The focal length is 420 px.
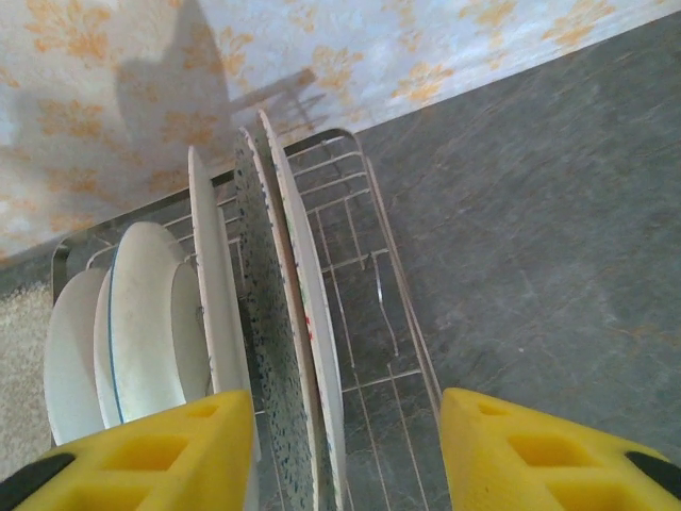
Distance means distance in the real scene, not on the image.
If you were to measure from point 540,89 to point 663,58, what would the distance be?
103mm

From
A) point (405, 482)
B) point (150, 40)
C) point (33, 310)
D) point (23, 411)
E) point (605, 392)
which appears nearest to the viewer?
point (150, 40)

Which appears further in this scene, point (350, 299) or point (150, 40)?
point (350, 299)

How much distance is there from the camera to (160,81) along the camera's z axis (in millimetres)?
329

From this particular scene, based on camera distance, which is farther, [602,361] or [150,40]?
[602,361]

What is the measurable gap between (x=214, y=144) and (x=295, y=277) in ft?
0.971

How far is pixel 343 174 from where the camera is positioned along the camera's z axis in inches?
17.18

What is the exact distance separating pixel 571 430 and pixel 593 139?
1.228 ft

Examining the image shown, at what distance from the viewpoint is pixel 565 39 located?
38.0cm

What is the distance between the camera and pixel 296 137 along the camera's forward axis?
434 mm

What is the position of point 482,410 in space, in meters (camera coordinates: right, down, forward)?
(0.026, 0.030, 0.080)

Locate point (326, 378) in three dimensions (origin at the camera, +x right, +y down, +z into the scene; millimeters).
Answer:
(-7, 48, 157)

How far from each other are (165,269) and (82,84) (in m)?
0.166

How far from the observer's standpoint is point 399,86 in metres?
0.394

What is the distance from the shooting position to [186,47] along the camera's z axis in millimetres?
306

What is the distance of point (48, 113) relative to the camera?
1.099 ft

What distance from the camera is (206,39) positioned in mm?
304
